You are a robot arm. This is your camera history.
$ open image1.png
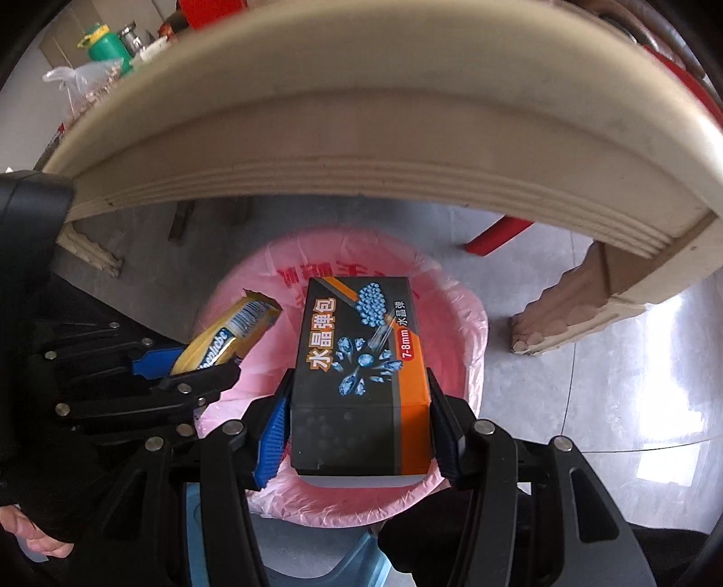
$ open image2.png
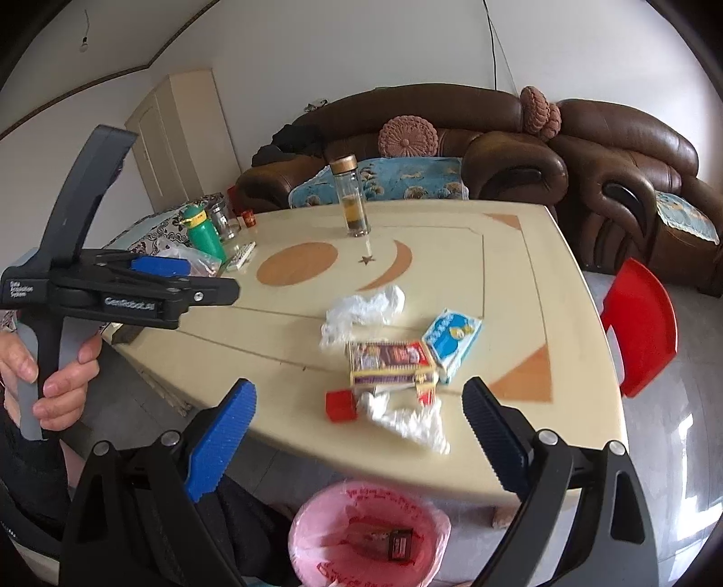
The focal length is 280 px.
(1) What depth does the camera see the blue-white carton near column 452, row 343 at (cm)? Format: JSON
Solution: {"answer_cm": 33.9}
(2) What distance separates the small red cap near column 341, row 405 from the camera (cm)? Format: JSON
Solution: {"answer_cm": 29.5}
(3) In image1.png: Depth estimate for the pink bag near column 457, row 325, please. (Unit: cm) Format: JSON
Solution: {"answer_cm": 20.0}
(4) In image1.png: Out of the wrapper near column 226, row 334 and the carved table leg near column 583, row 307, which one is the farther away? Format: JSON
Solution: {"answer": "carved table leg"}
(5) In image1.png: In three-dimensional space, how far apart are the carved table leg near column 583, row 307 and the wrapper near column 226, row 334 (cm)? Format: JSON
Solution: {"answer_cm": 31.4}
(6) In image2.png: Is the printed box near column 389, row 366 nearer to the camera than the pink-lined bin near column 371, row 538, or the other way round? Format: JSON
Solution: {"answer": "printed box"}
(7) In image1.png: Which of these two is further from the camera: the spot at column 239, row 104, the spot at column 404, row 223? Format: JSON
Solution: {"answer": "spot at column 404, row 223"}
